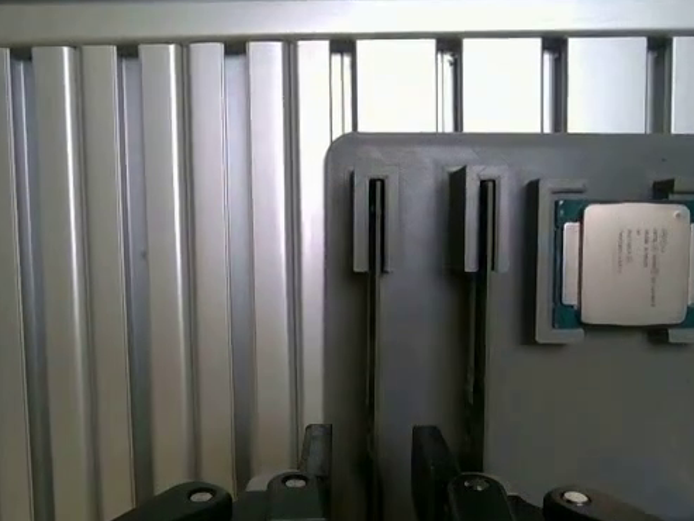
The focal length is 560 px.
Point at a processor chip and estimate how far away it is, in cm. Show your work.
Pixel: (627, 264)
Endpoints: (636, 202), (636, 325)
Size in pixels = 325 - 202 = 123 px
True size ≈ 4.3 cm
Distance = focal length · true size / size in pixels = 560 · 4.3 / 123 = 19.6 cm
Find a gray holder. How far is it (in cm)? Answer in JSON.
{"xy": [611, 404], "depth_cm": 20.5}
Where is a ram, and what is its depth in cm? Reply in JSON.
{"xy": [376, 348], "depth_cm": 20.2}
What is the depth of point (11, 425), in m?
0.21
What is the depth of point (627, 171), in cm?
20.1
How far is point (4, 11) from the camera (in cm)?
20.6
